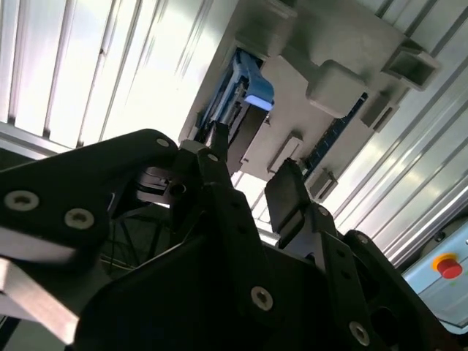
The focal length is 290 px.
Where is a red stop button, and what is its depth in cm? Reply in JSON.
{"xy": [449, 267], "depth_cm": 40.7}
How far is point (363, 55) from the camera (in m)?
0.308
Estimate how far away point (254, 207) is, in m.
0.417
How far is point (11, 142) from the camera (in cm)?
35.5
